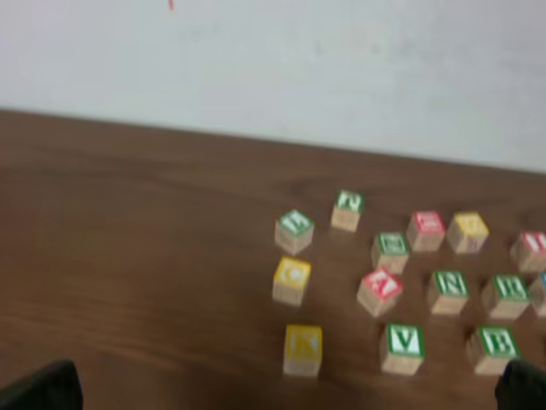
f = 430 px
Input: From the camera's viewpoint, would 'go right of the small wooden cube at (402, 340)' be a good hint for finding the yellow block at (303, 334)?
Output: no
Input: Which side of the frame should the arm head for if it wants to touch the small wooden cube at (402, 340): right or left?
Output: right
Input: If air were blown at the red-lettered cube at (379, 291) from the outside inward toward the photo's middle, which way would the red-lettered cube at (379, 291) be pushed, right or left?
Output: left
